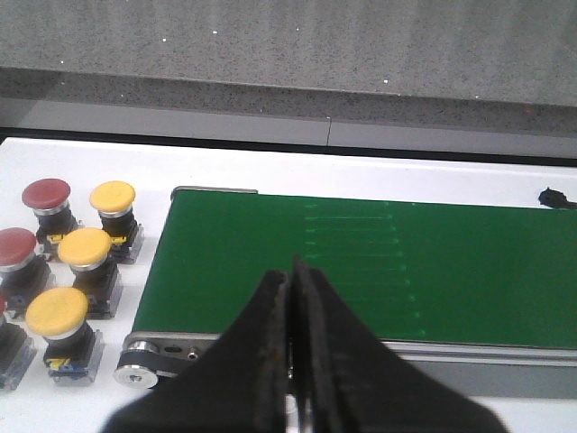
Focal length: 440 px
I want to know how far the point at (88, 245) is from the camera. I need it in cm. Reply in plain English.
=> Around 35.1 cm.
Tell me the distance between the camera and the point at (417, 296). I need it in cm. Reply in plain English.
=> That's 34.1 cm.
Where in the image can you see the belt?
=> (406, 262)
